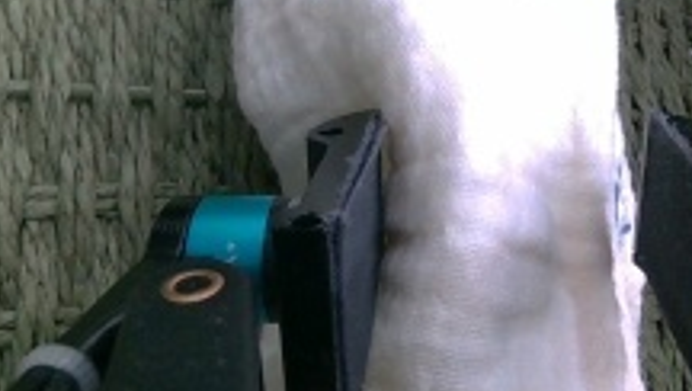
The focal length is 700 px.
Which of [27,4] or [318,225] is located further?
[27,4]

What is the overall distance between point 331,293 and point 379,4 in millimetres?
43

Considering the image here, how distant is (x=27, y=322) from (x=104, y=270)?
0.015 metres

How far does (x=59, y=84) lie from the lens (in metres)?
0.139

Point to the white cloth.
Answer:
(456, 72)

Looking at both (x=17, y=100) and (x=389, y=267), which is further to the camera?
(x=17, y=100)

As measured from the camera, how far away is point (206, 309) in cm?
6.9

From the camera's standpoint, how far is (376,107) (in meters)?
0.098

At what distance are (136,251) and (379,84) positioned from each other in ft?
0.218

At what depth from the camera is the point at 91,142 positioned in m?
0.140

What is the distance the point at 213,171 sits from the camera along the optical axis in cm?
14.6

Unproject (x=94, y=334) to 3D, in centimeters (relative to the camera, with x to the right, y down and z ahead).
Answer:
(-2.4, 1.3, 7.2)

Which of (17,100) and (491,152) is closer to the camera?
(491,152)

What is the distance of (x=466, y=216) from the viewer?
3.59 inches

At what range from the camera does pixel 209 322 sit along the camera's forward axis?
6.8 cm

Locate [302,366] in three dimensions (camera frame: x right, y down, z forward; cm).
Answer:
(-0.4, 1.8, 7.9)

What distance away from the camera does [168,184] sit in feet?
0.468
